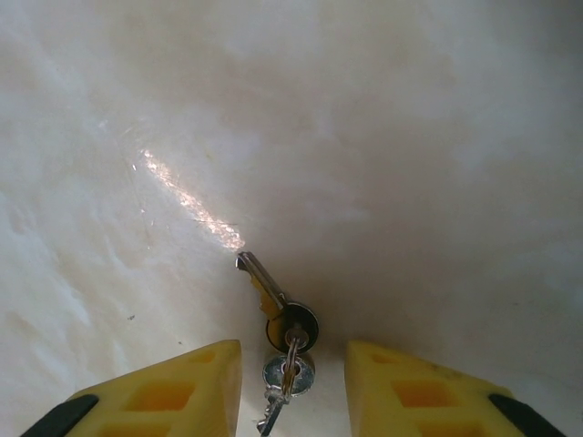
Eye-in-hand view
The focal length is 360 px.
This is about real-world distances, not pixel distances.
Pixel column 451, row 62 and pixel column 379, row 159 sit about 2.4 centimeters from each other.
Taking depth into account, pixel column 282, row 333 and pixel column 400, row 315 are 3.1 centimeters apart.
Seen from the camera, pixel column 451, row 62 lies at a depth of 7.4 centimeters.
